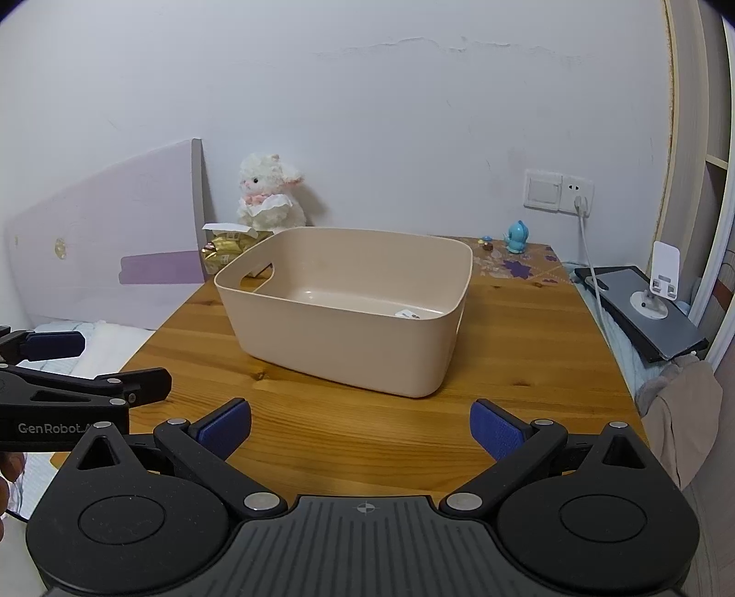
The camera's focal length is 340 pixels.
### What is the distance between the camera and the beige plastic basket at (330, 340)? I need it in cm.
It's roughly 35.2 cm from the lens.

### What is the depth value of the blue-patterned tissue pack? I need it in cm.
I don't see any blue-patterned tissue pack in this image.

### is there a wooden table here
yes

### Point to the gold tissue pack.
(225, 250)

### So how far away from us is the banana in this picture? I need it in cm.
I can't spot any banana.

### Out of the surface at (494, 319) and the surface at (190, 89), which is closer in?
Pretty sure it's the surface at (494, 319).

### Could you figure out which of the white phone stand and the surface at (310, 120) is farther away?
The surface at (310, 120) is more distant.

